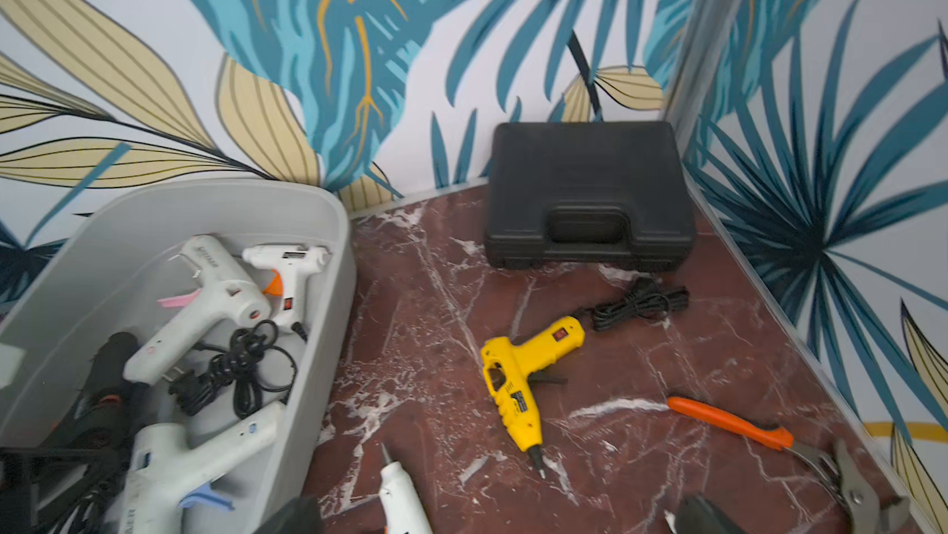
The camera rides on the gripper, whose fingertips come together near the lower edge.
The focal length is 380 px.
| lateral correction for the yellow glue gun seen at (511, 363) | right |
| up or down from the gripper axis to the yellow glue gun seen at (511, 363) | down |
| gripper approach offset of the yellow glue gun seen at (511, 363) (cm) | 26.0 |
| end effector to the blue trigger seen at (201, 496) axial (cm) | 17.0 |
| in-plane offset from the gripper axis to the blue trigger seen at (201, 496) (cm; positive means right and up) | (-27.2, -21.5) |
